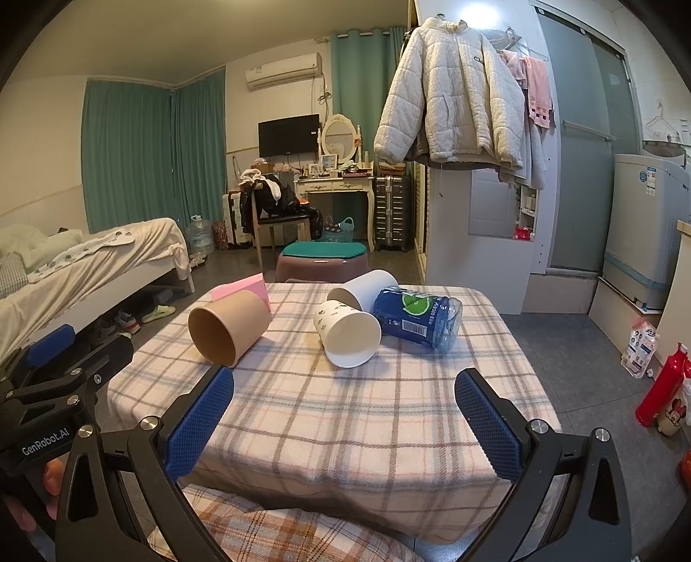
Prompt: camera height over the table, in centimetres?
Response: It's 21.9 cm up.

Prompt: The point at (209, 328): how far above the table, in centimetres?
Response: Its height is 3.6 cm.

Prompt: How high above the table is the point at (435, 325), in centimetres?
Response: It's 4.6 cm up.

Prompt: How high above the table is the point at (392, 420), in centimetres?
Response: Its height is 0.0 cm.

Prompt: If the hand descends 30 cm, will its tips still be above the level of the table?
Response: nope

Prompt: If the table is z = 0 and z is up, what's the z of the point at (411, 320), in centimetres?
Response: Its height is 4.5 cm.

